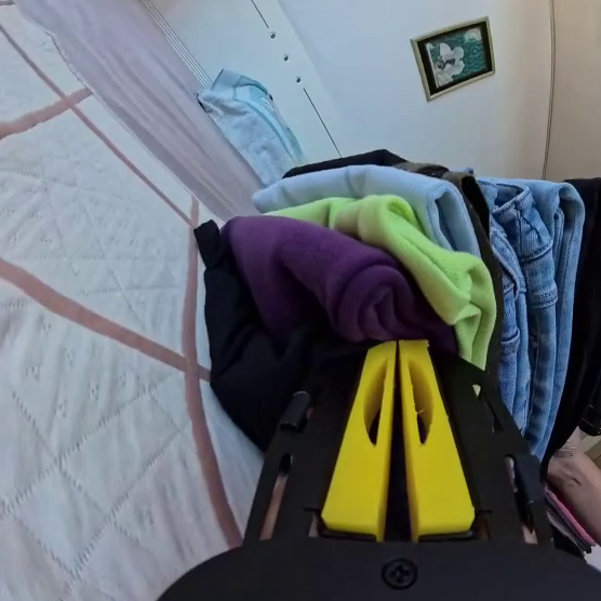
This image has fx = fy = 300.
### Measure the straight-line distance from the surface at (299,499) to the surface at (342,503). Report lengths in millimeters. No need to be exact.
10 millimeters.

### Guess how far the surface at (162,510) is from the lens. Report lengths in millimeters. No need to be exact.
120 millimeters.

### Is the surface at (124,381) located more distant from the camera compared to the surface at (145,267)?
No.

### Say which is nearer to the lens: the surface at (534,519) or the surface at (145,364).
The surface at (534,519).

### What's the depth of the surface at (299,499) in this frame? Report lengths in millimeters. No need to be exact.
62 millimeters.

### Check whether the distance from the camera to the surface at (342,503) is below 94 millimeters.
Yes.

